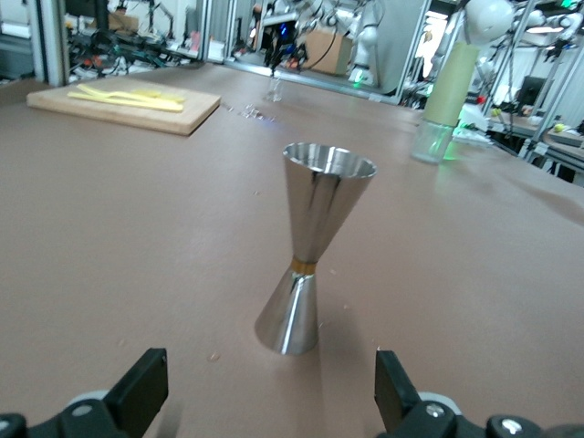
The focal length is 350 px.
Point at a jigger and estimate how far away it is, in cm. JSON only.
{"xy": [327, 177], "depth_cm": 15.7}
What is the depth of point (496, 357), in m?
0.24
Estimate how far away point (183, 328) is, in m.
0.21
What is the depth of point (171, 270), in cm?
25.3
